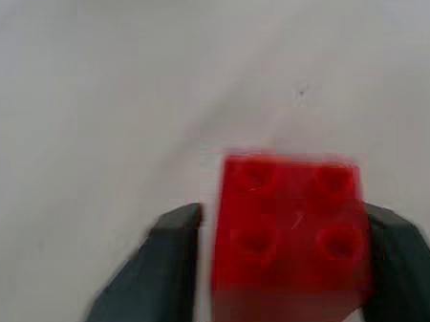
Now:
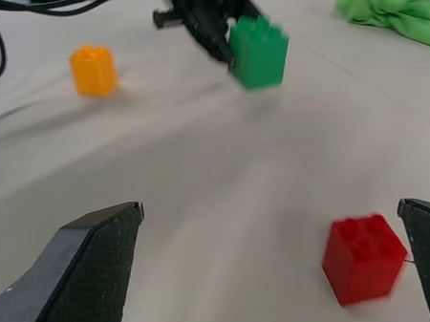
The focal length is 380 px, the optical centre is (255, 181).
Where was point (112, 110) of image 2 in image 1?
out of view
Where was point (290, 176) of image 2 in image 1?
[257, 49]
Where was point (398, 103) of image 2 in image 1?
out of view
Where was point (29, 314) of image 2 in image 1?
on the gripper
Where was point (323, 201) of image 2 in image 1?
[292, 104]
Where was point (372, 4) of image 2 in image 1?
out of view
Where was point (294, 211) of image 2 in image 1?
[232, 114]
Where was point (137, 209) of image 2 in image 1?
on the gripper
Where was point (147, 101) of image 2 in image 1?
out of view
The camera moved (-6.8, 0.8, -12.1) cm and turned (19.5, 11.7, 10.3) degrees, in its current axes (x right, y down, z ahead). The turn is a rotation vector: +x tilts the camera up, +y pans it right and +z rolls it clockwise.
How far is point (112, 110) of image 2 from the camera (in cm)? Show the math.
Same point in image 1: out of view, so can't triangulate
Depth by eye ≈ 37.2 cm
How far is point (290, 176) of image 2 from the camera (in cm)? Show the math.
Same point in image 1: (257, 49)
Lens distortion: small
Without the rotation = (257, 49) rotated by (-19.5, -11.7, -10.3) degrees = (168, 190)
Parallax in x = 168 - 290 = -122 px
Pixels from centre = 168 - 255 = -87 px
Depth = (focal length · move right - pixels from centre · move ahead) / parallax = (380 · (-6.8) - (-87) · (-12.1)) / (-122) = (-2584 - 1052.7) / (-122) = -3636.7 / (-122) = 29.8 cm
